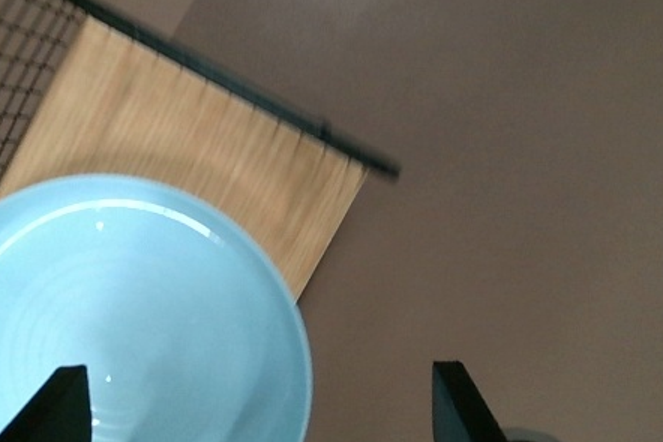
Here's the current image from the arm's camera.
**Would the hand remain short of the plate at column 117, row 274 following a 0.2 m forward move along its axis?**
No.

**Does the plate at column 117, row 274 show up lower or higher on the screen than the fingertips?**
Higher.

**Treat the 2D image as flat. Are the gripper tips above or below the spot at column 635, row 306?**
Below.

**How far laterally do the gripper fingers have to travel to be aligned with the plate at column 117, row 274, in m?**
left by 0.07

